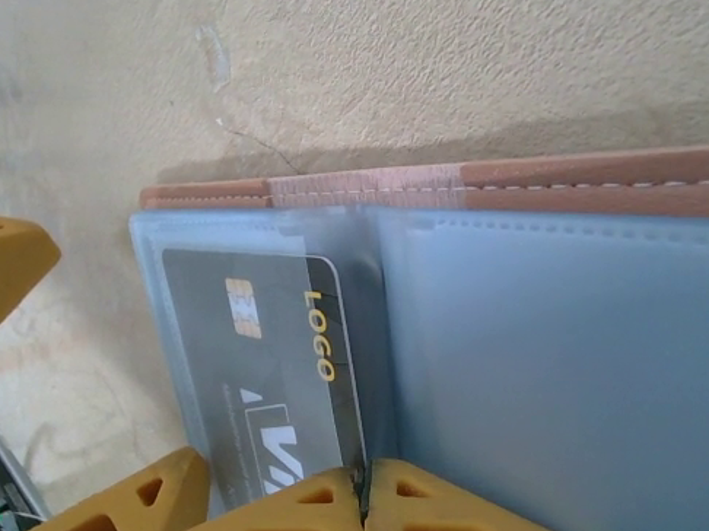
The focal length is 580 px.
Aiming the tool tip at the black credit card at [258, 317] without moving forward requires 0.02 meters left and 0.02 meters up.
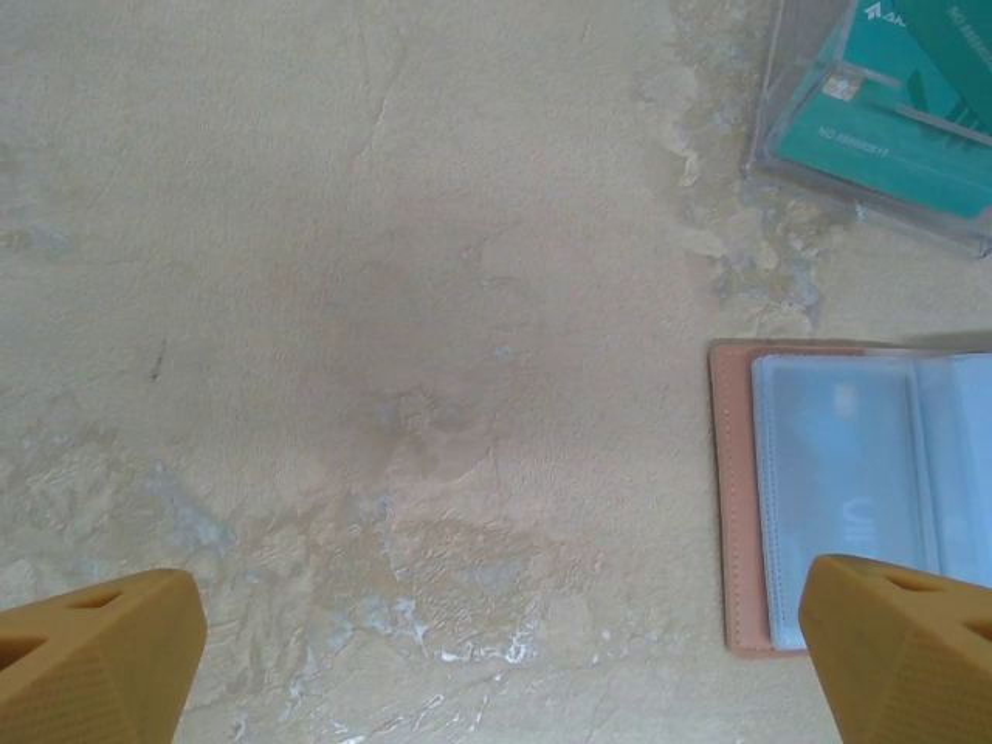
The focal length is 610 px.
Aiming the tool tip at the teal credit card at [862, 130] without moving forward requires 0.13 meters right and 0.05 meters up.
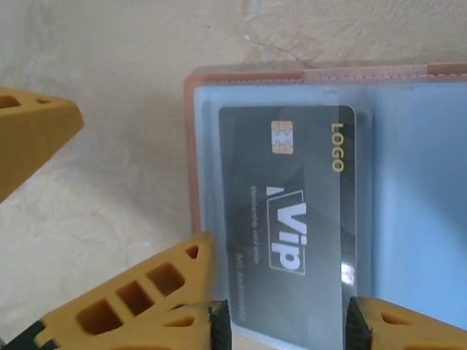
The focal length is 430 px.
Aiming the tool tip at the black credit card at [287, 156] without moving forward requires 0.00 meters left and 0.01 meters up.
